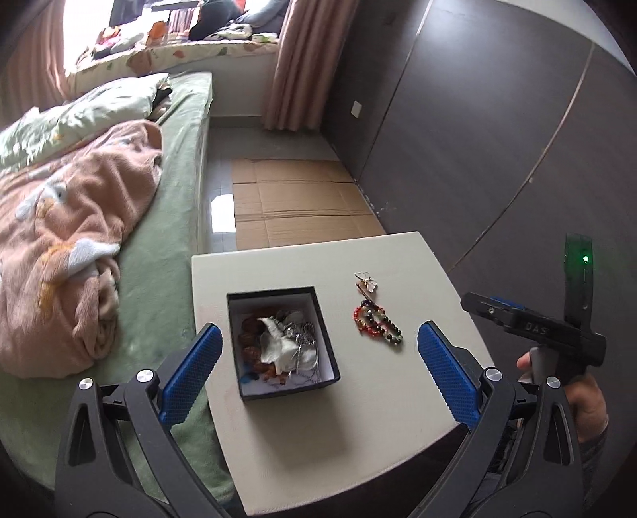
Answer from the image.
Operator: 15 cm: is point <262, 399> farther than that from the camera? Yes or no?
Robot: yes
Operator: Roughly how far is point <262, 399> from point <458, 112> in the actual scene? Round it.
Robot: 97 cm
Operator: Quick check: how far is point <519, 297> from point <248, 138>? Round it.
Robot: 166 cm
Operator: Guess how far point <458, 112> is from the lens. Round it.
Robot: 66 cm
